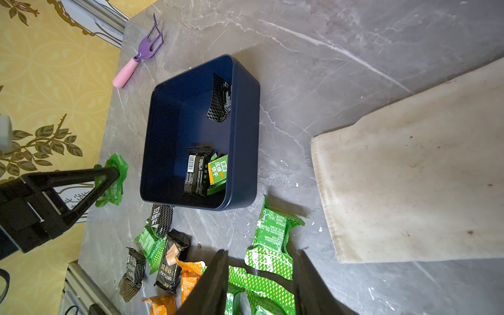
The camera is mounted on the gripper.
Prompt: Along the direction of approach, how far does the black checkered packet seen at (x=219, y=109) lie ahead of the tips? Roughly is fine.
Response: 21 cm

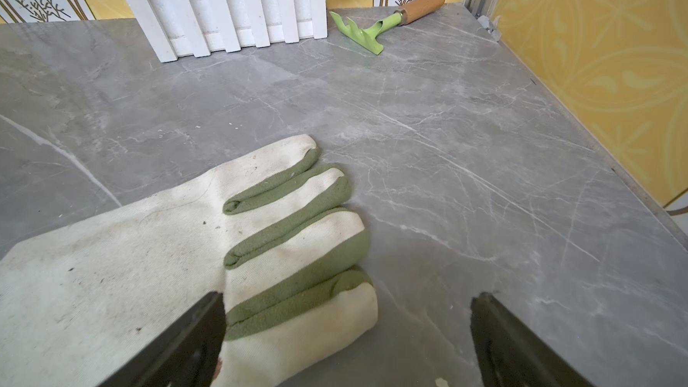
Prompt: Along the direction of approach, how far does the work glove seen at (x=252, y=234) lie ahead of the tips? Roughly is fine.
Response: 7 cm

